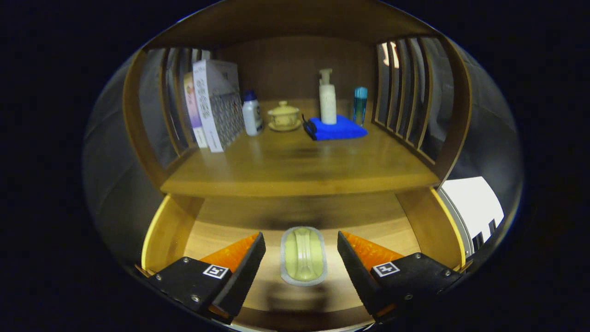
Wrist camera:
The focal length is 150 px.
Checking: how far is the blue cap from my camera right now? Measure in m. Just the number. Answer: 0.296
Checking: how far is the countertop stand boxes from my camera right now? Measure in m. Just the number. Answer: 0.256
Checking: how far is the blue cloth from my camera right now? Measure in m. Just the number. Answer: 0.342
Checking: how far is the small lidded bowl from my camera right now? Measure in m. Just the number. Answer: 0.335
Checking: how far is the pump bottle at [327, 98] from my camera right now? Measure in m. Just the number. Answer: 0.344
Checking: how far is the teal bottle at [360, 105] from my camera right now? Measure in m. Just the number. Answer: 0.344
